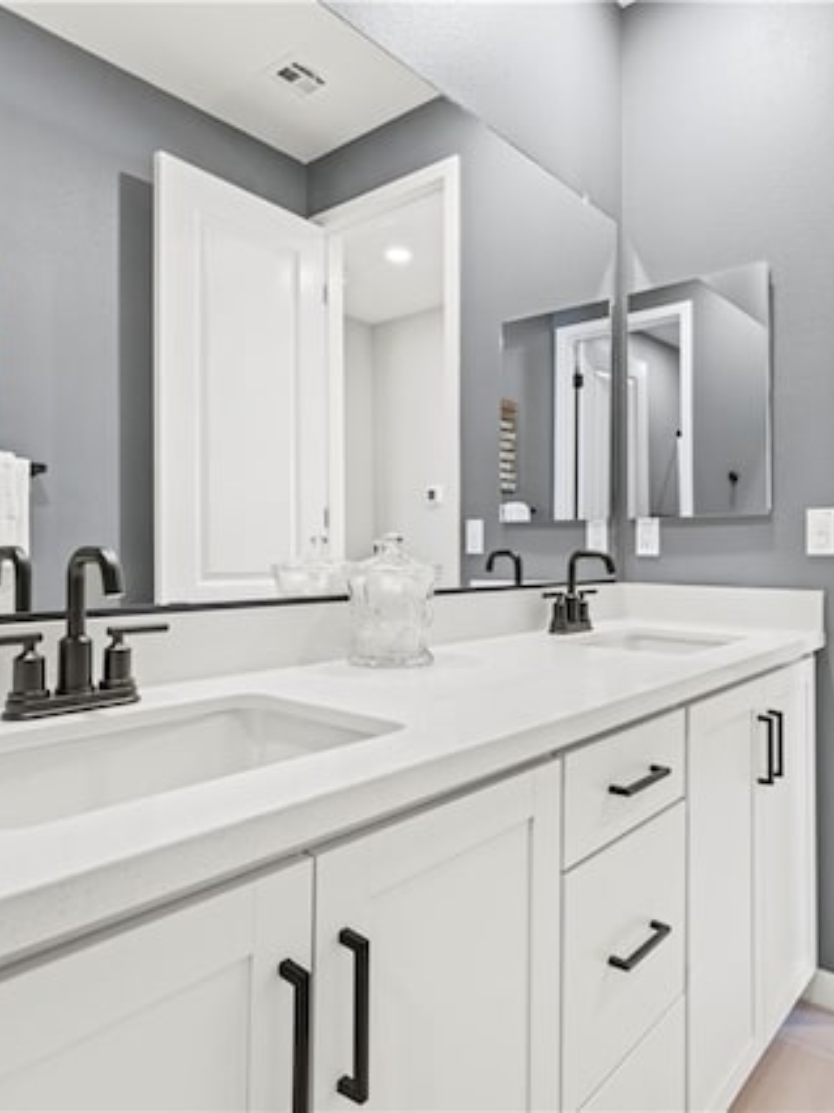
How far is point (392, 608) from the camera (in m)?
1.332
